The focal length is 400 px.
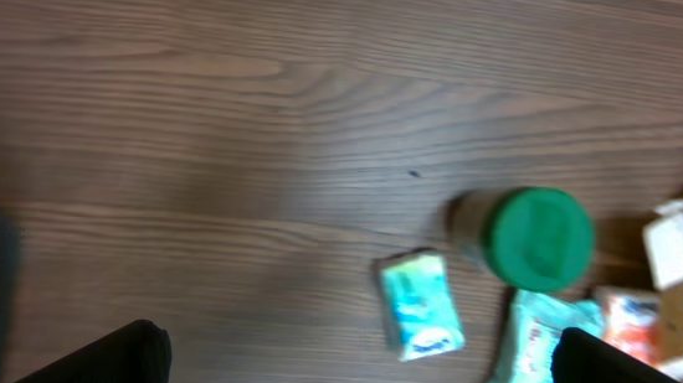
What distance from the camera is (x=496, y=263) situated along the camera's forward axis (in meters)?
0.239

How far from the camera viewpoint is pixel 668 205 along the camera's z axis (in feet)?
1.078

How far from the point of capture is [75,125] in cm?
30.5

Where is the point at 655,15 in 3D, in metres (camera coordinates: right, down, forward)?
(0.267, -0.150, 0.333)

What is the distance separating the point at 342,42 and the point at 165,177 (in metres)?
0.170

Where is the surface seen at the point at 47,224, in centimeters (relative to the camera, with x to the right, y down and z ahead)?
(-21.6, 2.5, 30.4)

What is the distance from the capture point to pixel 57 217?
0.304 metres

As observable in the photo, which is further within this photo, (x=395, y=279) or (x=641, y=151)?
(x=641, y=151)

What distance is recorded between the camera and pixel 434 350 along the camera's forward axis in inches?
11.43

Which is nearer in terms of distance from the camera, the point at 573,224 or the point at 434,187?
the point at 573,224

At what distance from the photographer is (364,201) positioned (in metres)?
0.317

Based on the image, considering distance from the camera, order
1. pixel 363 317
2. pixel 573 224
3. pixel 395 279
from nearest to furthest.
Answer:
1. pixel 573 224
2. pixel 395 279
3. pixel 363 317

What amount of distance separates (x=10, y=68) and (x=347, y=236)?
0.274m

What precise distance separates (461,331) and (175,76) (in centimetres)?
28.8

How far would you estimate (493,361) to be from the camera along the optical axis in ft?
1.057

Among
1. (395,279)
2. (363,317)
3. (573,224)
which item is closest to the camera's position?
(573,224)

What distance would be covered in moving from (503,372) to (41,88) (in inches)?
16.10

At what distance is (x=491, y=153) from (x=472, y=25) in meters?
0.104

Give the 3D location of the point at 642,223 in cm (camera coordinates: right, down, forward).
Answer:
(25.8, 2.8, 33.1)

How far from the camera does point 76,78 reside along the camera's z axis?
1.002ft

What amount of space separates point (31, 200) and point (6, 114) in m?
0.064

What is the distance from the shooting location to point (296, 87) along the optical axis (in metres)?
0.315

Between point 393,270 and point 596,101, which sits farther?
point 596,101
